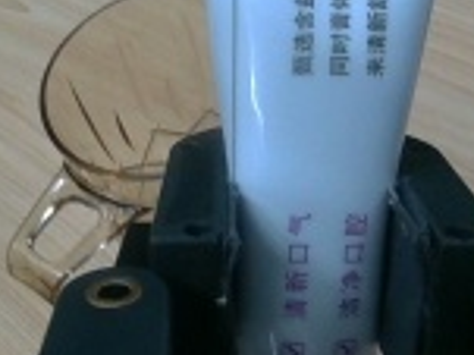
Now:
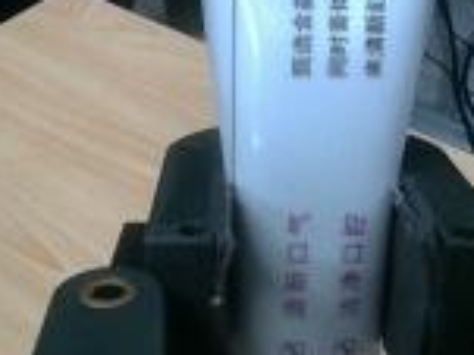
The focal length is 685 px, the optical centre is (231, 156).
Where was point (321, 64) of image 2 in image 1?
moved
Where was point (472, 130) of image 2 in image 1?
out of view
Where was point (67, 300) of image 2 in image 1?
on the gripper
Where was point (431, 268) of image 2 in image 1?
on the gripper
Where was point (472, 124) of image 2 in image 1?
out of view
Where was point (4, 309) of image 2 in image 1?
out of view
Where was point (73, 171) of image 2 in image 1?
out of view
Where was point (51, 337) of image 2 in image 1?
on the gripper
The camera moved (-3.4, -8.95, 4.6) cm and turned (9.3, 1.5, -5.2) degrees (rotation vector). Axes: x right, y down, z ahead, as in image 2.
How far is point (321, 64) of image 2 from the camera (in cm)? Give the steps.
In image 1: it moved, so can't triangulate
Depth by eye ≈ 7.9 cm
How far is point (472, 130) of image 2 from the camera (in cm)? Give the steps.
In image 1: out of view, so can't triangulate
Depth by eye ≈ 131.7 cm
